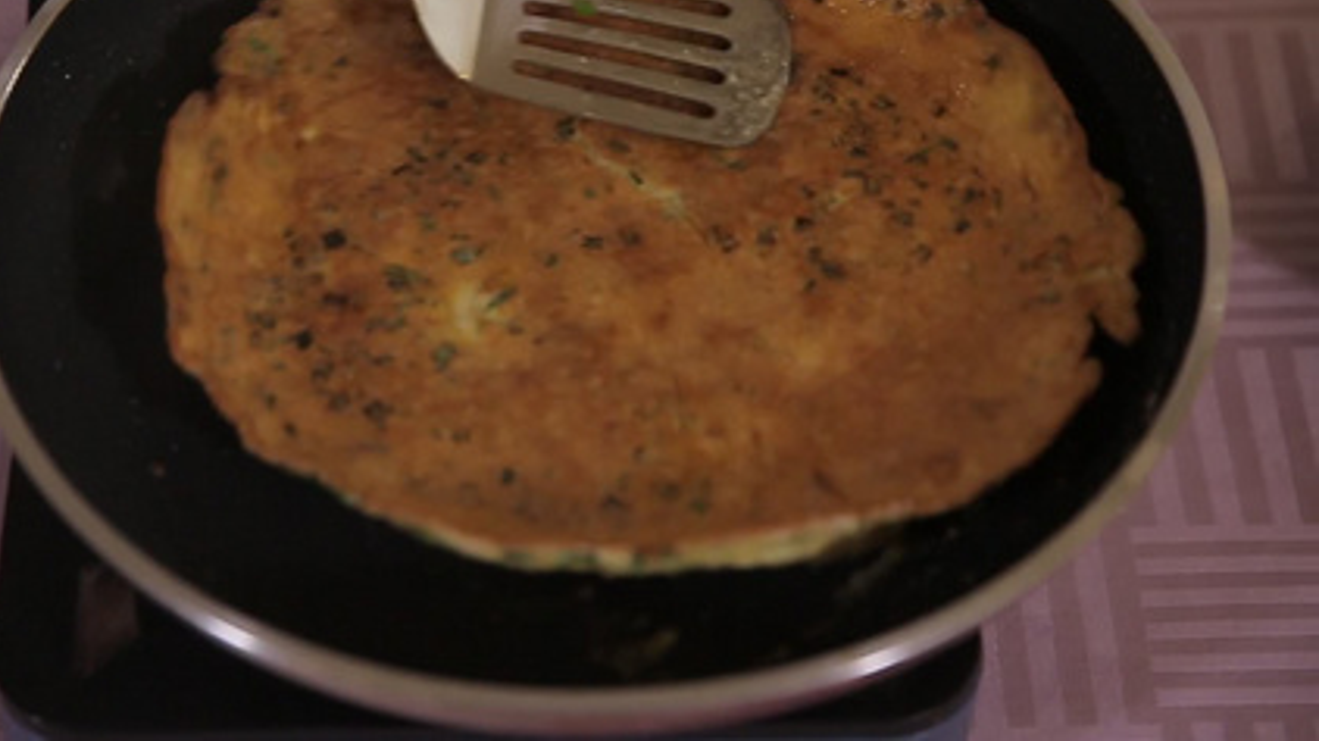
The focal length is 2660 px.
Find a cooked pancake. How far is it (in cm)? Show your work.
Position in the image: (648, 270)
Edges: (170, 279), (1136, 261)
Size in the image = sqrt((1136 - 170)**2 + (279 - 261)**2) = 966 px
Physical size ~ 21.3 cm
Distance = focal length * physical size / size in the image = 2660 * 21.3 / 966 = 58.7 cm
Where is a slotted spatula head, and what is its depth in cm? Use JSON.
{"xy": [614, 26], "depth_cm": 62.5}
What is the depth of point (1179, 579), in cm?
66.2
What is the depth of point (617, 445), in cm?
56.6
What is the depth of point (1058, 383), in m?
0.570
